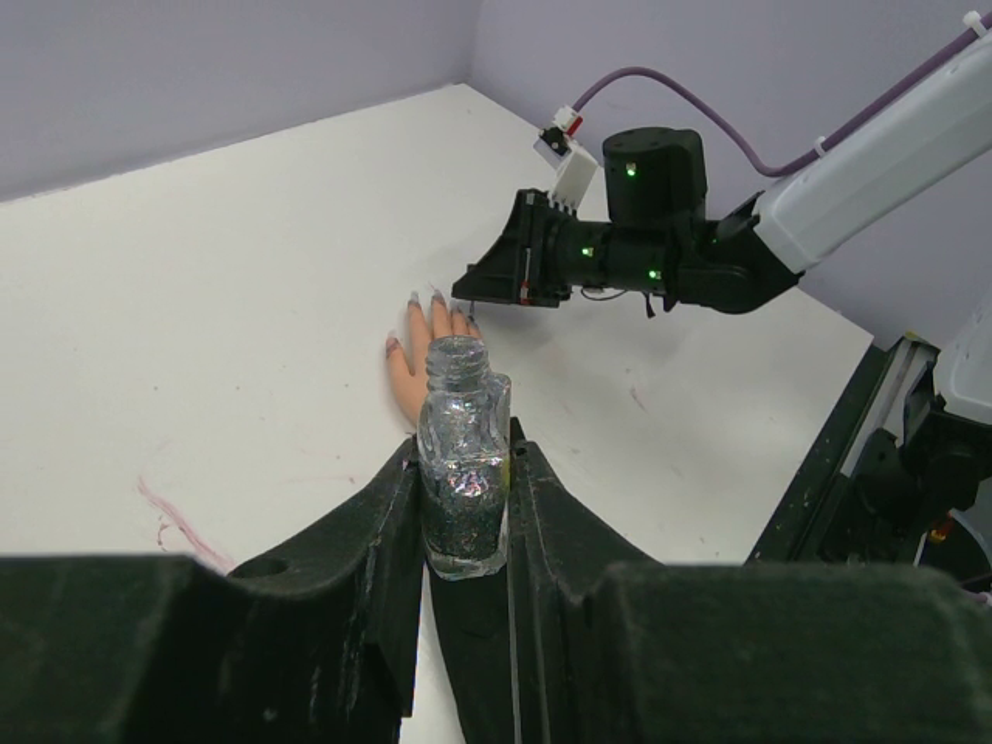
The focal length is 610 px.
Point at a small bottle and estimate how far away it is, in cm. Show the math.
Position in the image: (462, 430)
Opposite edges: (464, 337), (464, 577)
Size in the image = 577 − 337 = 240 px
Real size ≈ 5.0 cm
Distance = focal length × real size ÷ size in the image = 610 × 5.0 ÷ 240 = 12.7 cm
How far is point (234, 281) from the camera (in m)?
0.56
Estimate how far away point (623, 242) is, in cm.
48.7
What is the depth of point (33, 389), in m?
0.45
